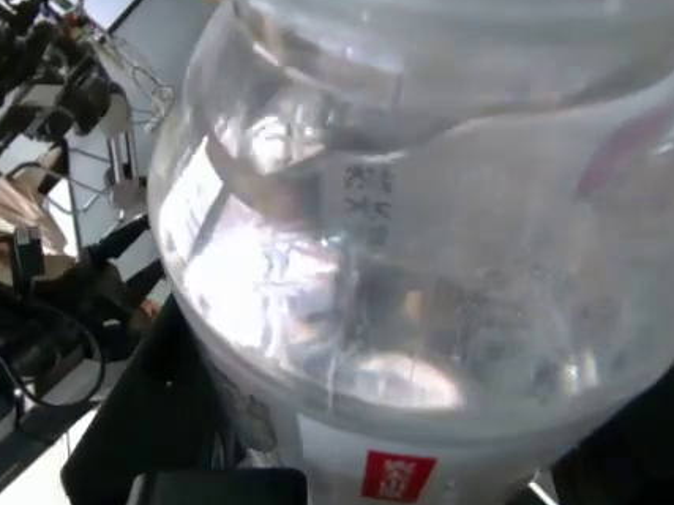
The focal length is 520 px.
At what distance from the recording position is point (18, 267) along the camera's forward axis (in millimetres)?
464

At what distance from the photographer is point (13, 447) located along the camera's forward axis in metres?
0.509

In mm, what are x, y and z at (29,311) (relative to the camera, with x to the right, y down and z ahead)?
(-292, 56, 481)

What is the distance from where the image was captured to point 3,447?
19.93 inches

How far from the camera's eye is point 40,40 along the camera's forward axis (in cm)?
140.3

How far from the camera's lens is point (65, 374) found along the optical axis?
1.636 ft

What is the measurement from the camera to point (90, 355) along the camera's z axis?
507 mm

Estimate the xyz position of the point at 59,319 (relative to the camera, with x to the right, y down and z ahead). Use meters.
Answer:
(-0.267, 0.064, 0.488)

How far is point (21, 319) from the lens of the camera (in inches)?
18.81

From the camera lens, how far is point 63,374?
49.8 centimetres

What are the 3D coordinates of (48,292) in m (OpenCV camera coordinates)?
(-0.277, 0.038, 0.487)

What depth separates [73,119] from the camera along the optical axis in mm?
1324
